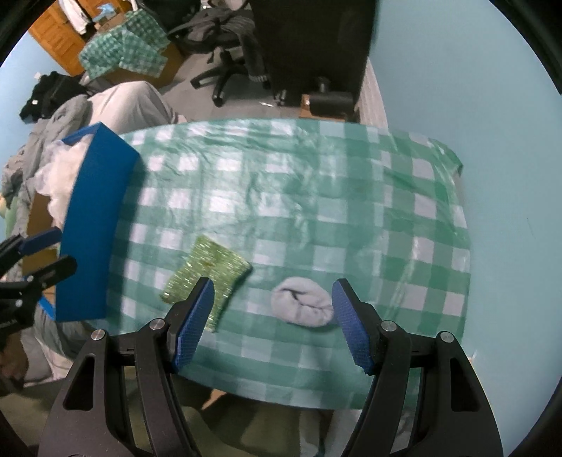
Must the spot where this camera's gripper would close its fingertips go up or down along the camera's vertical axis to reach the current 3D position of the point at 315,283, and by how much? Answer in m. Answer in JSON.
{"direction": "down", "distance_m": 0.023}

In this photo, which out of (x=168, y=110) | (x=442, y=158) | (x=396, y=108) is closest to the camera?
(x=442, y=158)

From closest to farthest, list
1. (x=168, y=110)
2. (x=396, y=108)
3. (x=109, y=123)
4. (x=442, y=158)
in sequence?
1. (x=442, y=158)
2. (x=396, y=108)
3. (x=109, y=123)
4. (x=168, y=110)

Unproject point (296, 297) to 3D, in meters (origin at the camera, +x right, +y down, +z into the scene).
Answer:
(0.023, 0.068, 0.204)

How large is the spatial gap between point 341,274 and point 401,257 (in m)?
0.080

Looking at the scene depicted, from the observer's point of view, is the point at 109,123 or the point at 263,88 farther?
the point at 263,88

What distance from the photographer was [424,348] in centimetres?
6.2

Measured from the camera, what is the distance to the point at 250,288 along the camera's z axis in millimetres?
251

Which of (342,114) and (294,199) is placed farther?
(342,114)

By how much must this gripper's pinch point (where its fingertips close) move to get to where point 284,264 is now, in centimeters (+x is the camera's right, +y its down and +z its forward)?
(1.3, 0.6, 12.2)

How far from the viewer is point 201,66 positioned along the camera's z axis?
53.78 inches

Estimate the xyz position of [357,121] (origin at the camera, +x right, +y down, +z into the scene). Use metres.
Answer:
(0.439, -0.555, 0.967)

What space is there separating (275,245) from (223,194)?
9.9cm

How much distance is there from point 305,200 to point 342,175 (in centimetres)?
6.1

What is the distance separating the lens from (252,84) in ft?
3.976

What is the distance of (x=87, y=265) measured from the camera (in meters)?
0.240

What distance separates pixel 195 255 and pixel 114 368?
0.209 m

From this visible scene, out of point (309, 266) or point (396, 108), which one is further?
point (396, 108)

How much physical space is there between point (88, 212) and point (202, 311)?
0.287 m

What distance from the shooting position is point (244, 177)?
28.4cm

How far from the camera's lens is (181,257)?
27.3cm

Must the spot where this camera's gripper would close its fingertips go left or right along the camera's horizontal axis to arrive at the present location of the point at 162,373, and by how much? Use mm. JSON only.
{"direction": "left", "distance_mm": 37}

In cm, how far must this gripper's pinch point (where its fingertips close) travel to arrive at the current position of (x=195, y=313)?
5.5

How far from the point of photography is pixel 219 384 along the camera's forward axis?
225 millimetres

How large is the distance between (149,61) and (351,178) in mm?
1663

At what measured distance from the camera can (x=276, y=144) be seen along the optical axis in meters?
0.287

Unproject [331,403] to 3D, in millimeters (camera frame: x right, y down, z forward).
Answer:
(74, 222, 199)
